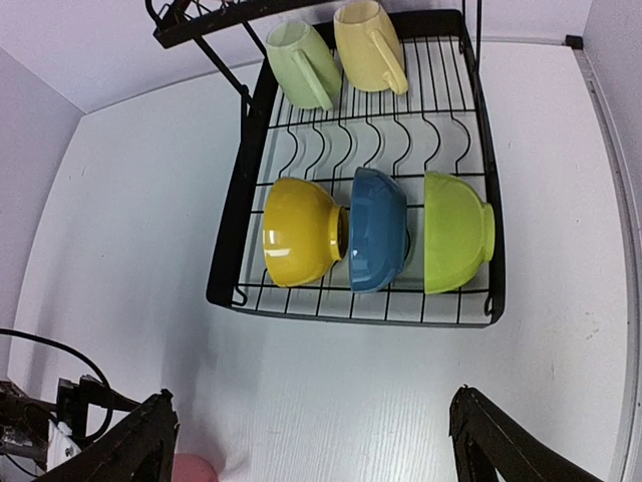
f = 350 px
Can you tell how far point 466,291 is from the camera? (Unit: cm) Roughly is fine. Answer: Looks like 32 cm.
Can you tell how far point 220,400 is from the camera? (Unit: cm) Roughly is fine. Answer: Looks like 38 cm.
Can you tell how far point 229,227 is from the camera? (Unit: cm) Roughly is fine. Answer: Looks like 38 cm.
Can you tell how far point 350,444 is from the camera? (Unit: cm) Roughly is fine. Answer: Looks like 32 cm.
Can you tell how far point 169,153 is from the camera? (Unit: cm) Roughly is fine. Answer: Looks like 55 cm.
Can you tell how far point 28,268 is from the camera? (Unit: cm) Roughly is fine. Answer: Looks like 63 cm.
